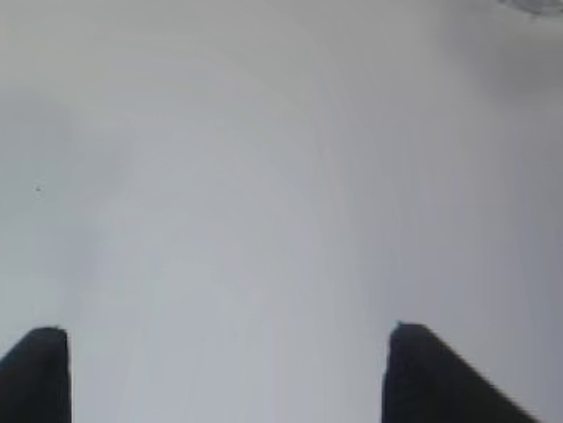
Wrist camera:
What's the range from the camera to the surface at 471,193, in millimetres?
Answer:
357 mm
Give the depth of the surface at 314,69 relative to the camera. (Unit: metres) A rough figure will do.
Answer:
0.37 m
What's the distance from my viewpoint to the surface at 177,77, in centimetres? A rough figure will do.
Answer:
38 cm
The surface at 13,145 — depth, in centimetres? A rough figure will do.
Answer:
38 cm
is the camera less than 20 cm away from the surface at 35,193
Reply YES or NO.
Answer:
NO
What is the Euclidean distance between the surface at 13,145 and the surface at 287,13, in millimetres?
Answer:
151 mm
